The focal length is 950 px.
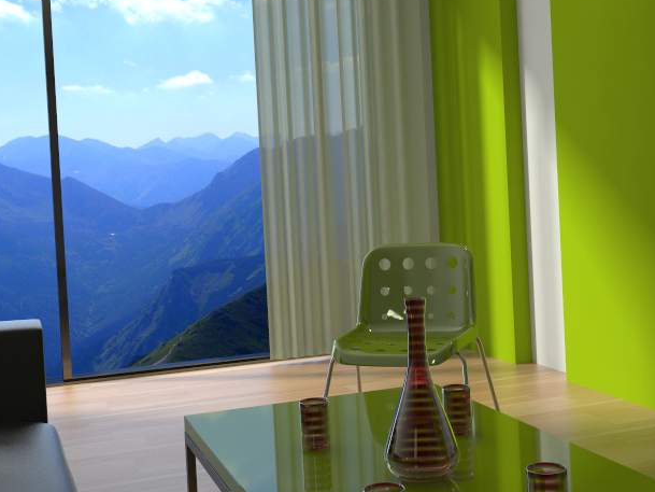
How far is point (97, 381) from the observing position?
527cm

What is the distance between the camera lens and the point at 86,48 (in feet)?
36.6

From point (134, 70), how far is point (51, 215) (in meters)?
1.95

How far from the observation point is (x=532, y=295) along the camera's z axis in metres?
5.05

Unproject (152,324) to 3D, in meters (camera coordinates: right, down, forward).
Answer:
(-2.08, 0.93, 11.51)

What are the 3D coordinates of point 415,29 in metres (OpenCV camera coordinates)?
(0.52, -1.29, 5.62)

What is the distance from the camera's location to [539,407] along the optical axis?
411 centimetres

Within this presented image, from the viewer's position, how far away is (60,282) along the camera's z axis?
5.23 meters

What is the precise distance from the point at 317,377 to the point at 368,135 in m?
1.46

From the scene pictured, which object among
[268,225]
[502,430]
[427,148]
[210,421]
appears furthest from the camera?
[427,148]

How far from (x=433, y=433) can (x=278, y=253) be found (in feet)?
11.2

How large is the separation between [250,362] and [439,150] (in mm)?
1703

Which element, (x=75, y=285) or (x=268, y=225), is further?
(x=75, y=285)

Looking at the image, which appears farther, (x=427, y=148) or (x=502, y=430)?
(x=427, y=148)

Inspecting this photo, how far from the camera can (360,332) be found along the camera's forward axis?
3.68 meters

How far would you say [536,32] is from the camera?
15.8ft

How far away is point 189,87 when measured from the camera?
11.4 m

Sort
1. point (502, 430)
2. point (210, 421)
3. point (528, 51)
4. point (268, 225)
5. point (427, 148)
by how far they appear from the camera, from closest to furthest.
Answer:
point (502, 430) → point (210, 421) → point (528, 51) → point (268, 225) → point (427, 148)

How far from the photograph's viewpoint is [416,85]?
5641 mm

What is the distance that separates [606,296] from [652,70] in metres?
1.04

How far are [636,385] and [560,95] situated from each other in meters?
1.39

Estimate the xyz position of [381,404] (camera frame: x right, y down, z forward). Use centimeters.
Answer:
(16, 47, 285)

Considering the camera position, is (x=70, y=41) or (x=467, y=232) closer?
(x=467, y=232)
